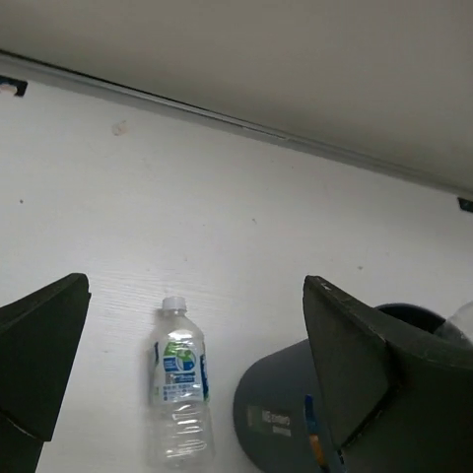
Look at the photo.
So is the labelled bottle located at 182,445 left of the fingers, or right of them? Use a full sentence.
In this image, the labelled bottle located at 182,445 sits on the gripper's left.
How far is the labelled bottle located at 182,445 beyond where the jaws currently end, along the gripper axis? Use a full sentence.
Counting only the direction the gripper points, the labelled bottle located at 182,445 is ahead of the jaw tips by 1.0 centimeters.
